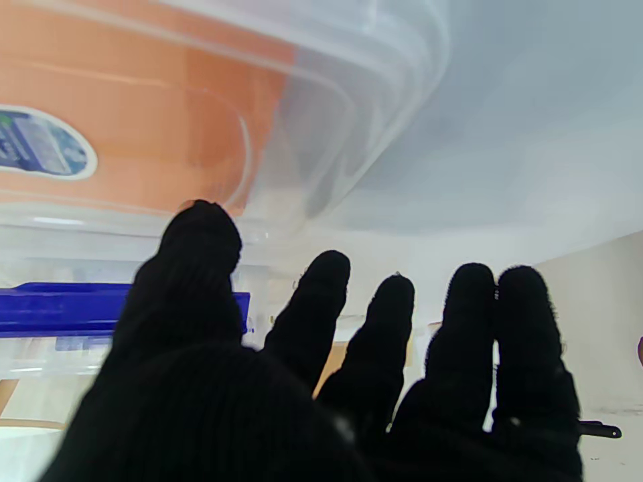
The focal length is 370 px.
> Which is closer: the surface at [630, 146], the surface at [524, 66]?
the surface at [524, 66]
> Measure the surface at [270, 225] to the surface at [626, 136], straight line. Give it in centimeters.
approx. 15.0 cm
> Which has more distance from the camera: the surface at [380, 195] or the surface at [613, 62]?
the surface at [380, 195]
